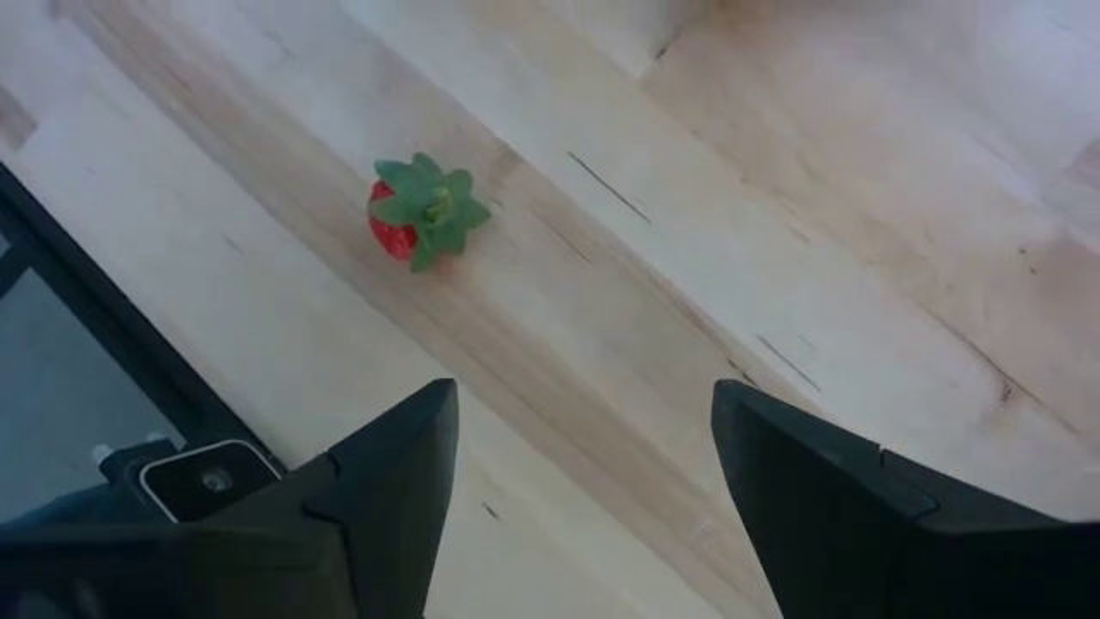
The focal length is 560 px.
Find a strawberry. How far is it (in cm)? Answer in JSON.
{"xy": [425, 212], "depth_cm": 17.5}
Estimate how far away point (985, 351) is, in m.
0.169
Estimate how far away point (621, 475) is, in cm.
18.1
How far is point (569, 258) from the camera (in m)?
0.190
